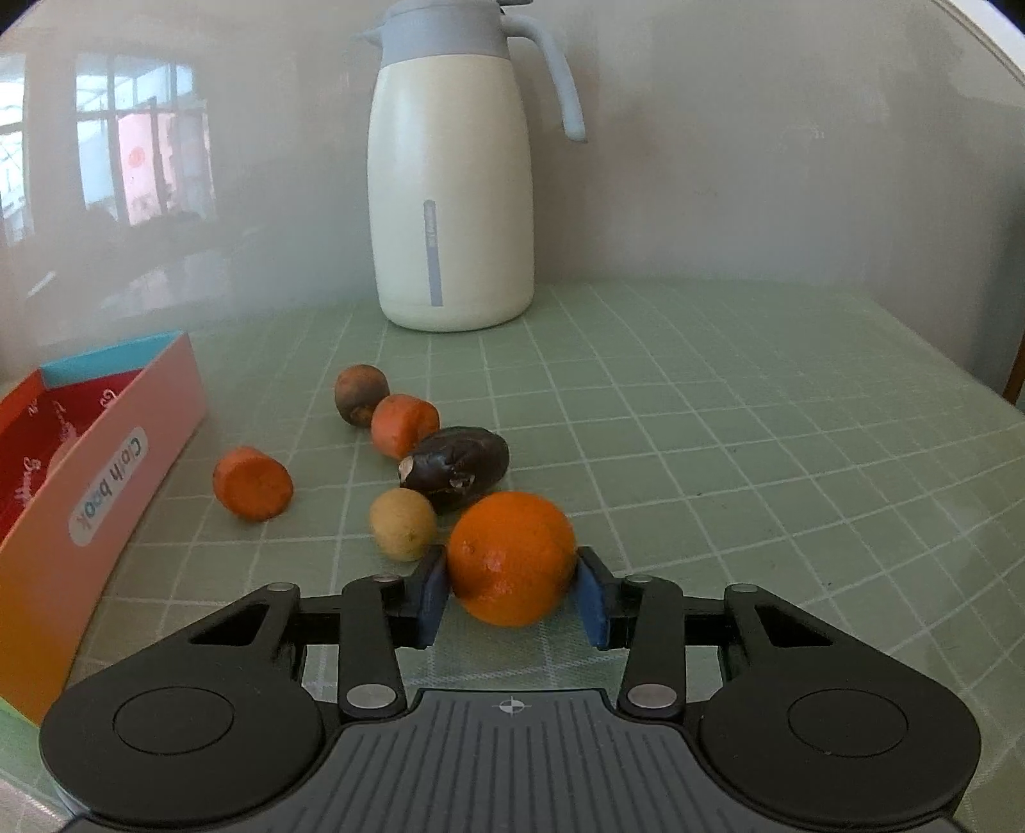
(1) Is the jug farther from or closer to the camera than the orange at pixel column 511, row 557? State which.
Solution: Farther.
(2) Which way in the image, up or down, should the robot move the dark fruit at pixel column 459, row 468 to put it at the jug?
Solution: Up.
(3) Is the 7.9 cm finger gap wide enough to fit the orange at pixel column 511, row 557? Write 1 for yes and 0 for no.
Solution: 1
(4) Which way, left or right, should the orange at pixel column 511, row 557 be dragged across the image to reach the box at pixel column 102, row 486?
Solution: Left.
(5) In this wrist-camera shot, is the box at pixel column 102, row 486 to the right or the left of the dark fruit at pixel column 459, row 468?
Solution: Left.
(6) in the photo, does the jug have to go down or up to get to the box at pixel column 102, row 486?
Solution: Down.
